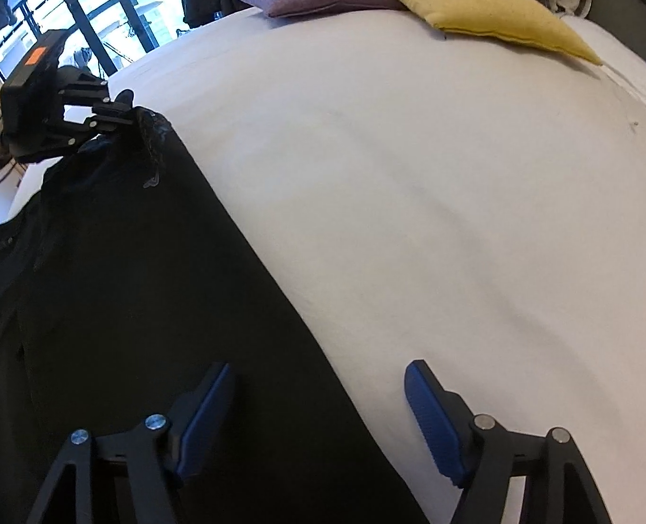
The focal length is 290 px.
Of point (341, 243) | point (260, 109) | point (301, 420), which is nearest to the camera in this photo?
point (301, 420)

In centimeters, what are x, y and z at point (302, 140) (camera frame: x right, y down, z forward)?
(-1.8, -11.0, 24.8)

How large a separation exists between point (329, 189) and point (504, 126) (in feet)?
0.79

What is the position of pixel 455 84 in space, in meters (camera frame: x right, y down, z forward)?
(0.181, -0.247, 0.317)

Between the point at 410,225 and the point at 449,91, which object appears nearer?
the point at 410,225

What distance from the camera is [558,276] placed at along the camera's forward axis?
0.570ft

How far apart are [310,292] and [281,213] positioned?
0.219ft

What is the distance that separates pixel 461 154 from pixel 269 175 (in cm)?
17.8

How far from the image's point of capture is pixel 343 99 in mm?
289

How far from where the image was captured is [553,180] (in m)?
0.22

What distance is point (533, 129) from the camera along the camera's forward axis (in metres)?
0.26

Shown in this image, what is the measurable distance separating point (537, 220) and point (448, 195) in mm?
88

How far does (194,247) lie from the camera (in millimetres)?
179

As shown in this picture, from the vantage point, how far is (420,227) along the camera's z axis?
0.645 ft

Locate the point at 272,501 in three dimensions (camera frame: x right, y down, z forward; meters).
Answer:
(-0.026, 0.126, 0.113)

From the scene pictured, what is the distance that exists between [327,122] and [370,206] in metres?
0.12

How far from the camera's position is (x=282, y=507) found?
0.11 meters

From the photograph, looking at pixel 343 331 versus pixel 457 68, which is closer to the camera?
pixel 343 331

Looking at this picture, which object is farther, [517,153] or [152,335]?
[517,153]

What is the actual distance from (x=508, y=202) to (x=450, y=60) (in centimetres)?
32.9

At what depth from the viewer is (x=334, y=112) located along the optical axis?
27.5cm

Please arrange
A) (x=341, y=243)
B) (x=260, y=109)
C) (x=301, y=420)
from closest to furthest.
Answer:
(x=301, y=420), (x=341, y=243), (x=260, y=109)

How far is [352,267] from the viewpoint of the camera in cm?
18.5
